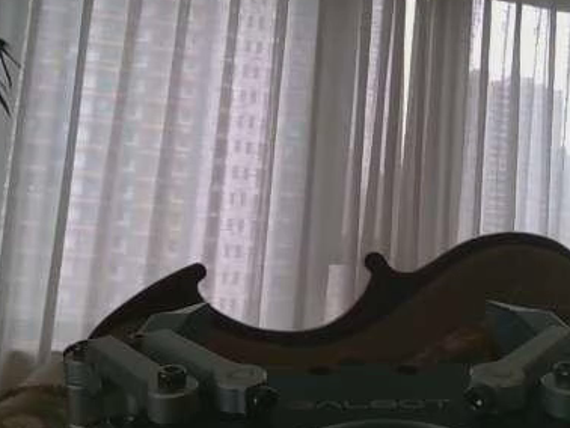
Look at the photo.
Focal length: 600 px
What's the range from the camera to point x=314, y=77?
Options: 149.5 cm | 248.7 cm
248.7 cm
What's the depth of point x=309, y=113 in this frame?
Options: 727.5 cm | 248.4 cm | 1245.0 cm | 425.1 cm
248.4 cm
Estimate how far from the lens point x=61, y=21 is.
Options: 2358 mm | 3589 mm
2358 mm
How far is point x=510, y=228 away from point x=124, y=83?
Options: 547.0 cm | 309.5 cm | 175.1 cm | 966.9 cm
175.1 cm
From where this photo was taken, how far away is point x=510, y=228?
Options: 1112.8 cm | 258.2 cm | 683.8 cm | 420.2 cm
258.2 cm
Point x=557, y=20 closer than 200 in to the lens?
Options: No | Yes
Yes
